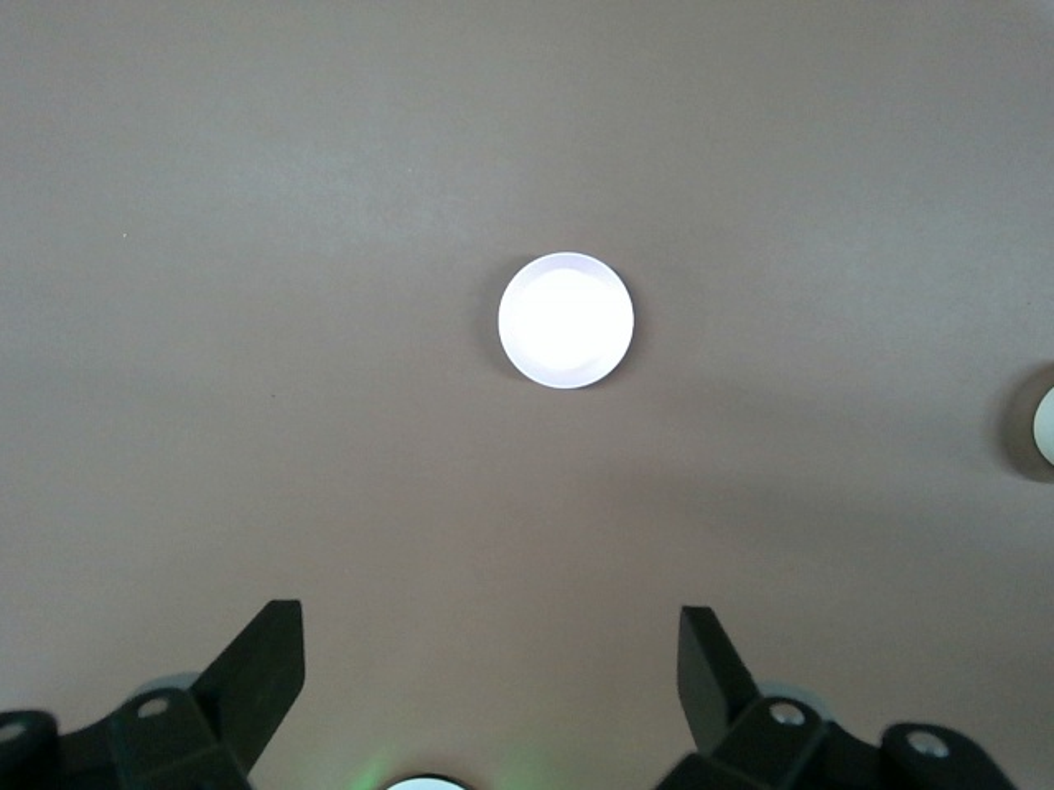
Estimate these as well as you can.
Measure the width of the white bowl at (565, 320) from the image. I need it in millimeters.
125 mm

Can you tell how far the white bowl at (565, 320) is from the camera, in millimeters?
601 mm

